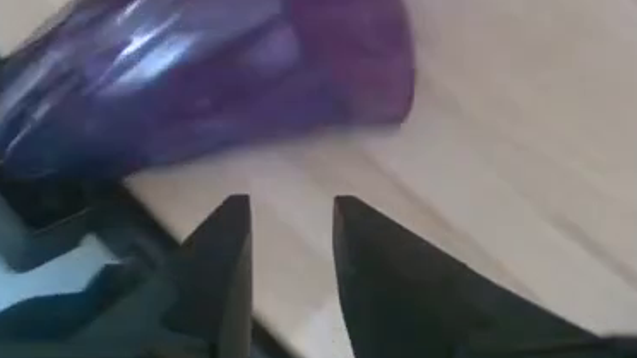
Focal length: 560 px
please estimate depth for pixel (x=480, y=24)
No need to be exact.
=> 187mm.
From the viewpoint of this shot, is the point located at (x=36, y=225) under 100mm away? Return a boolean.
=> False
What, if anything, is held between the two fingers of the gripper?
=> Nothing is visible between the fingers of the gripper.
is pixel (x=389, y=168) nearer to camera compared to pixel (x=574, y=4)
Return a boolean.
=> False
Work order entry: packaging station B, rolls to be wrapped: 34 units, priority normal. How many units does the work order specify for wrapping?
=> The work order specifies 34 units.
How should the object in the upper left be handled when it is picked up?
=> It should be grasped gently but securely, as its surface may be slippery.
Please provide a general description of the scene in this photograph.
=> A glossy purple object, roughly cylindrical in shape, lies across the upper left of a pale surface that resembles wood. A dark structure is visible at the lower left, and two dark gripper fingers extend upward from the bottom edge. The image is noticeably blurred.
